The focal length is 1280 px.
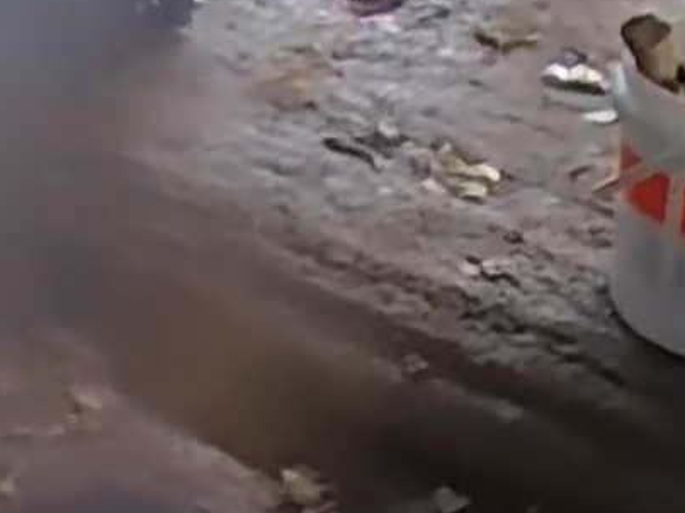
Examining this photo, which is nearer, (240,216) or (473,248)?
(473,248)

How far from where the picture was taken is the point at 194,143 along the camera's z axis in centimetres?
108.2

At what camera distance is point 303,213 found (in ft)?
3.44

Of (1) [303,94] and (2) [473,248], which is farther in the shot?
(1) [303,94]

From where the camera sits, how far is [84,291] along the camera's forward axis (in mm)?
1170

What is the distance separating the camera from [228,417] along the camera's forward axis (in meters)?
0.94

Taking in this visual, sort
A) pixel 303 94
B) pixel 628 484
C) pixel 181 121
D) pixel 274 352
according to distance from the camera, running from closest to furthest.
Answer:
pixel 628 484 < pixel 274 352 < pixel 181 121 < pixel 303 94

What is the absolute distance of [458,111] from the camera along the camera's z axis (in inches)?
46.30

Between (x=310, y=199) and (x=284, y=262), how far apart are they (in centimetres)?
6.7

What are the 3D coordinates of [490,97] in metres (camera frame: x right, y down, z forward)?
(0.138, -0.148, 1.193)

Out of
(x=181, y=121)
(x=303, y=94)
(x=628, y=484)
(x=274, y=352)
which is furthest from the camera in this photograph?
(x=303, y=94)

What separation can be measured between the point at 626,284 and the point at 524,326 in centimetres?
7.9

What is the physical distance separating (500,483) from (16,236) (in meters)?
0.52

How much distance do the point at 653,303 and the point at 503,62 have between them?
1.500 ft

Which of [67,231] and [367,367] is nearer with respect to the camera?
[367,367]

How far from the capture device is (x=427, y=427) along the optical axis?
2.900ft

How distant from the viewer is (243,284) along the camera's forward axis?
1017 millimetres

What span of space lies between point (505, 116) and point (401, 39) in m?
0.20

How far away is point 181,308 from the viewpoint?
1037 millimetres

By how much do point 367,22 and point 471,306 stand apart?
500mm

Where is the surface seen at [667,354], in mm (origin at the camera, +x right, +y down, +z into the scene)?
(218, 66, 861)

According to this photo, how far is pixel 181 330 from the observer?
1.02m

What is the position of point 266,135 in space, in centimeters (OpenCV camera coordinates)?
(-6.8, -10.8, 114.5)
